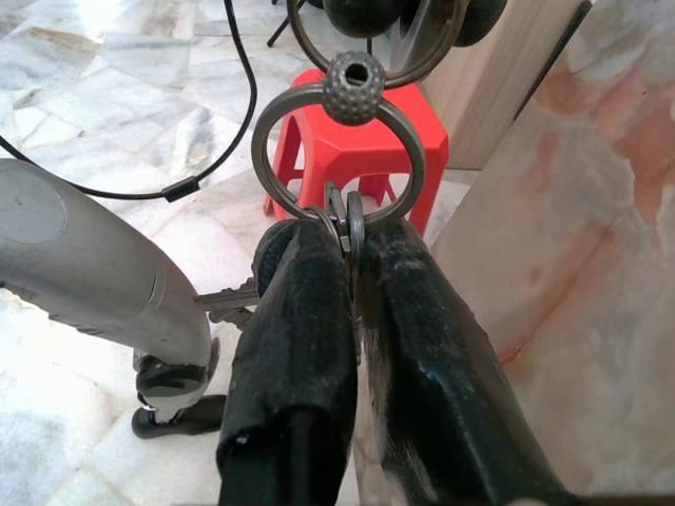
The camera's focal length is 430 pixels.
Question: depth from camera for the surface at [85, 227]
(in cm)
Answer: 28.2

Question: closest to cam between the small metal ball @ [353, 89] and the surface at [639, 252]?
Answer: small metal ball @ [353, 89]

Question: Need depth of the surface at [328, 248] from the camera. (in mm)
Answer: 76

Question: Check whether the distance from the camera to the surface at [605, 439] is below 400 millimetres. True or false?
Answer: True

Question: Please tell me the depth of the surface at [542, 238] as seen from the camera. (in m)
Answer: 0.255

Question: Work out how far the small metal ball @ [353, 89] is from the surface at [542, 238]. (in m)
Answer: 0.222

